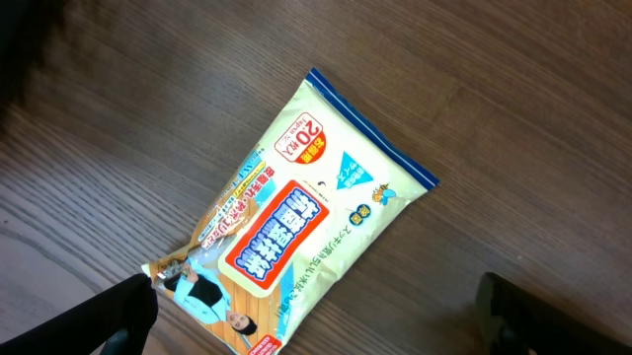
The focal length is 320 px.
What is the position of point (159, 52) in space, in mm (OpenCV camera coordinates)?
(-135, -108, 274)

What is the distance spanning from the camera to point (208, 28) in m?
0.270

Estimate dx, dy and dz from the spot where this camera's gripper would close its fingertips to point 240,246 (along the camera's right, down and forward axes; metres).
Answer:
(-0.058, 0.019, 0.153)

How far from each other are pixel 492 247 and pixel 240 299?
8.77 inches

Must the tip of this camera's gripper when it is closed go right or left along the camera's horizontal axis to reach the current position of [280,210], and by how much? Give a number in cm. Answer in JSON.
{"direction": "left", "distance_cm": 2.7}

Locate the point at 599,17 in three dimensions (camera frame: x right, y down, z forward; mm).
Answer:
(232, -132, 261)

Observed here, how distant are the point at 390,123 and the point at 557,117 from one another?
0.468ft

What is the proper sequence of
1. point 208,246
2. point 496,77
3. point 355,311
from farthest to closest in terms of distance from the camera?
1. point 355,311
2. point 496,77
3. point 208,246

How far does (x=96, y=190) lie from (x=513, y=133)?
373mm

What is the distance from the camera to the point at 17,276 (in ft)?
0.992

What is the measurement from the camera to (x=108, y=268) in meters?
0.299

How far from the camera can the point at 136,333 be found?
88 mm

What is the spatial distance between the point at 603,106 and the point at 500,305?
0.286m

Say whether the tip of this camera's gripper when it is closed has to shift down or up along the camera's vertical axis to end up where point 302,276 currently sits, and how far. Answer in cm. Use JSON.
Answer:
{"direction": "down", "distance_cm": 4.5}

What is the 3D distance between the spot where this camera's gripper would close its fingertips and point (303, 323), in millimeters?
229

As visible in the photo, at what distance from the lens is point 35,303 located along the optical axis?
0.305m

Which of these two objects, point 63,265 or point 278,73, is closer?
point 278,73

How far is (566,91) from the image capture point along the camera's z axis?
0.880ft

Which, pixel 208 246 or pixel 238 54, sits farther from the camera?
pixel 238 54

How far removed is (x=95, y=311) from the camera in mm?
71

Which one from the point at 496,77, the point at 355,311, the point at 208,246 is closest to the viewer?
the point at 208,246

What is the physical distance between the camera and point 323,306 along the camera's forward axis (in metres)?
0.297

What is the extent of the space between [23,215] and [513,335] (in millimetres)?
387

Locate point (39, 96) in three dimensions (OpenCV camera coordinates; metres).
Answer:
(-0.246, -0.073, 0.280)

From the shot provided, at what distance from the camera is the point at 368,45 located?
0.881 feet

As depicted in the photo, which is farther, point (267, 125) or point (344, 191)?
point (267, 125)
